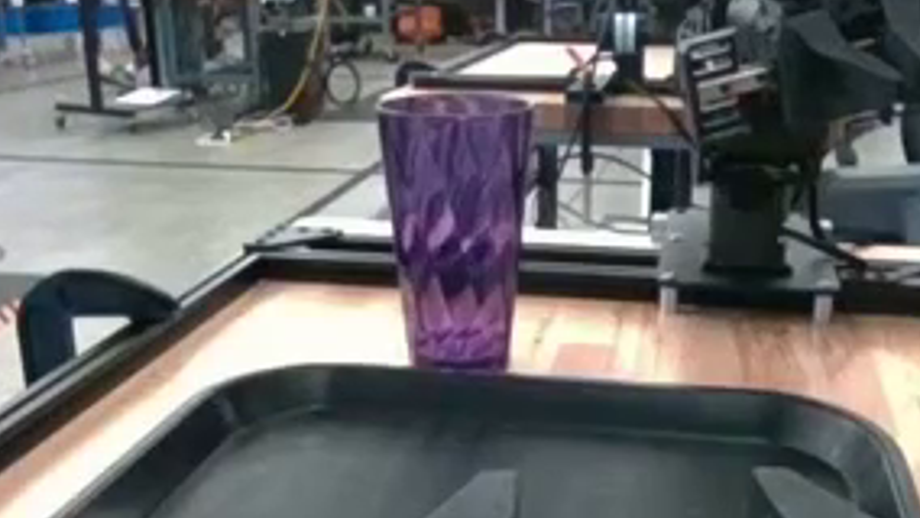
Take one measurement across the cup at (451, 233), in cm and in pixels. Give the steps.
Physical size ≈ 7.1 cm
Opposite edges: (393, 233), (519, 233)
Size in the image = 519 − 393 = 126 px
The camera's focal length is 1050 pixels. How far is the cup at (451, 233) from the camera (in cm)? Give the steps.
Depth = focal length × physical size ÷ size in the image = 1050 × 7.1 ÷ 126 = 59.2 cm
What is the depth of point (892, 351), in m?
0.680
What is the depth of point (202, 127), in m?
5.444
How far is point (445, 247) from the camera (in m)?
0.584
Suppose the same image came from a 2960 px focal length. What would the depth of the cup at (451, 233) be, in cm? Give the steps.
Depth = focal length × physical size ÷ size in the image = 2960 × 7.1 ÷ 126 = 166.8 cm
